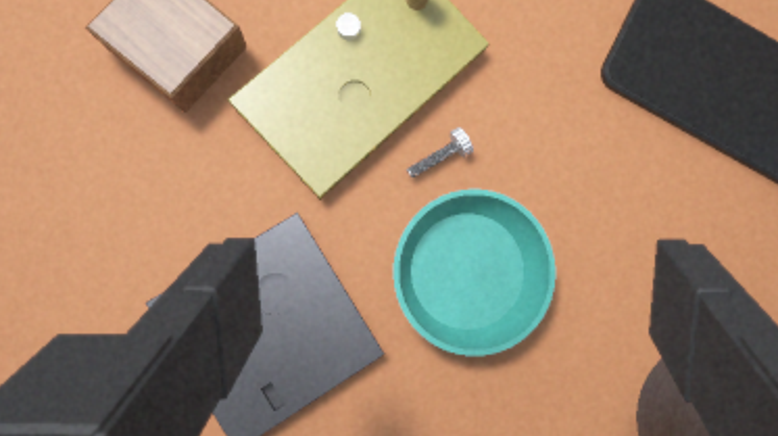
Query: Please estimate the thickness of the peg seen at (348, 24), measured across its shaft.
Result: 1.1 centimeters
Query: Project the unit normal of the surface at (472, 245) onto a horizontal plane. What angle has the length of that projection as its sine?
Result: 0 degrees
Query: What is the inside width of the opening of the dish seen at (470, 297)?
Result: 7.1 centimeters
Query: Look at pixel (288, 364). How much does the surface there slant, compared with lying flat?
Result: 0 degrees
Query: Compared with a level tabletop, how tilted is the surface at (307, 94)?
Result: 0 degrees
